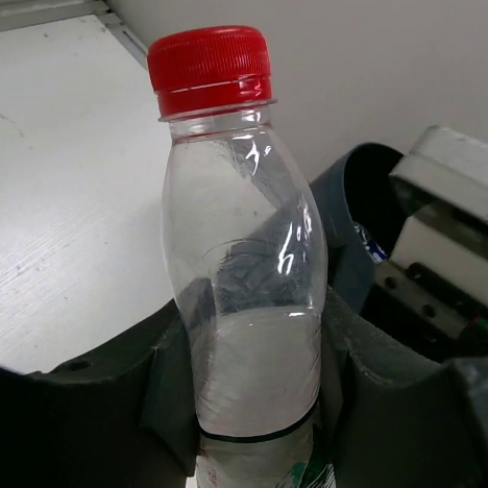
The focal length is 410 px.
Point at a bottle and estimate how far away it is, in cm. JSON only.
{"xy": [244, 235], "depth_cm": 9.8}
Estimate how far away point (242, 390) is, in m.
0.102
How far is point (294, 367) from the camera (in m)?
0.104
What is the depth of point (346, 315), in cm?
10.5
